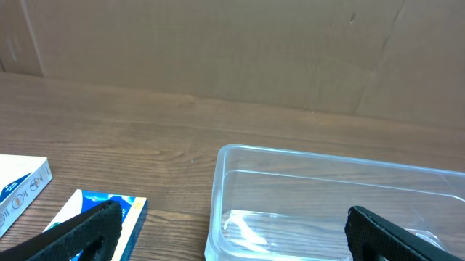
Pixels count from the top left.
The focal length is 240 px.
How far should the end effector advance along its axis to be level with the container located at column 286, row 191, in centimeters? Answer: Still 16.3 cm.
How far am I from the white box located at column 25, row 170, measured at the fingertips, in centimeters? Answer: Around 29.8 cm, I'd say.
Say whether the arm needs to shift left or right to align with the container located at column 286, row 191. Answer: From what I can see, right.
